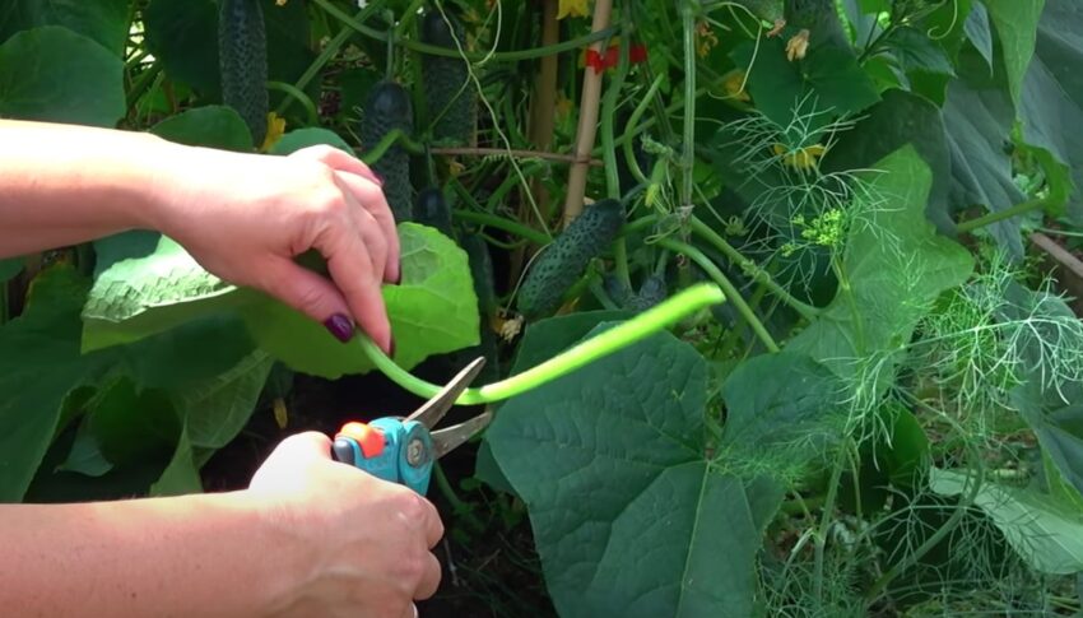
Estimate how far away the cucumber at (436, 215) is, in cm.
131.5
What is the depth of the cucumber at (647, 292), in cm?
122.7
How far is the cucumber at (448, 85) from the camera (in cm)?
136.8
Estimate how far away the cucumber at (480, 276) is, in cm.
141.9
